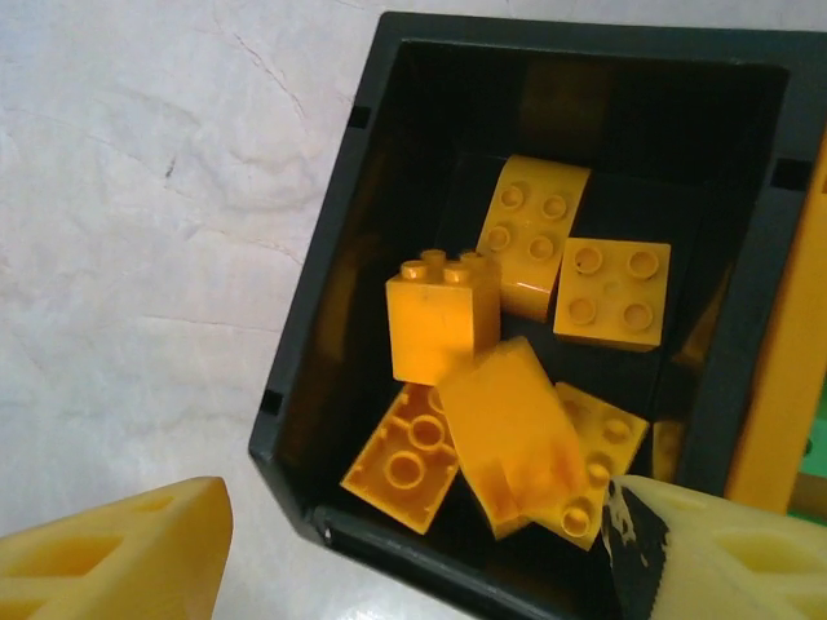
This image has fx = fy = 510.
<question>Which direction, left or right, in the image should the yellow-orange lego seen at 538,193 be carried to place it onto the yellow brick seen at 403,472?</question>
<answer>left</answer>
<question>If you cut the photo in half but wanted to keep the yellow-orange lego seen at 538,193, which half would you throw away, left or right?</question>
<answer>left</answer>
